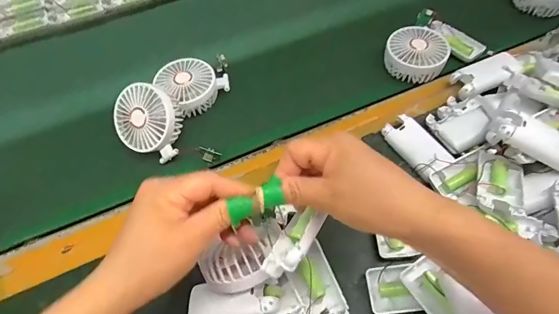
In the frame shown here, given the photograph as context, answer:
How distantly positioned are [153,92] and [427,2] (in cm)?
44.1

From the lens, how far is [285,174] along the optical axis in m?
0.29

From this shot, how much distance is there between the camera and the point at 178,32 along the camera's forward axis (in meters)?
0.68

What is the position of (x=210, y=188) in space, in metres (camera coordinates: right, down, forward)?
(-0.051, 0.023, 0.271)

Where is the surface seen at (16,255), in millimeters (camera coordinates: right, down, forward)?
(-305, 114, 424)

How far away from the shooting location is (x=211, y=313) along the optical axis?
1.165 ft

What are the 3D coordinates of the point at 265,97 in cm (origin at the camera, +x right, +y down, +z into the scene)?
(-2.2, -9.3, 56.8)

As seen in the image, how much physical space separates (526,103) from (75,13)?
0.70 meters

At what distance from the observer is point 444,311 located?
1.114ft

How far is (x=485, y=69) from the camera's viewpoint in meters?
0.49

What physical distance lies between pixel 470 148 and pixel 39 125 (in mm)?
607

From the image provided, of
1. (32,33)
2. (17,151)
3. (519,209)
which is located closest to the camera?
(519,209)

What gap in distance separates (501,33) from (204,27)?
1.633ft

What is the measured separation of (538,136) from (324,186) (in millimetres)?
257

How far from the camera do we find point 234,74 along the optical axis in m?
0.57

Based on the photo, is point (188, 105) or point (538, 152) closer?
point (538, 152)

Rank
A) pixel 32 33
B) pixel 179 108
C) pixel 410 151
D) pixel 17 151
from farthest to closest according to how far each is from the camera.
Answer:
pixel 32 33
pixel 17 151
pixel 179 108
pixel 410 151

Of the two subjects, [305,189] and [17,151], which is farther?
[17,151]

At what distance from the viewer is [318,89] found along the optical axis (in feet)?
1.83

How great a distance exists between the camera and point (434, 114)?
19.37 inches

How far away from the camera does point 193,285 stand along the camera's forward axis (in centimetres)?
38.3

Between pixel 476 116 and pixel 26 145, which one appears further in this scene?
pixel 26 145

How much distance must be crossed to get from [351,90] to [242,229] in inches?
12.89
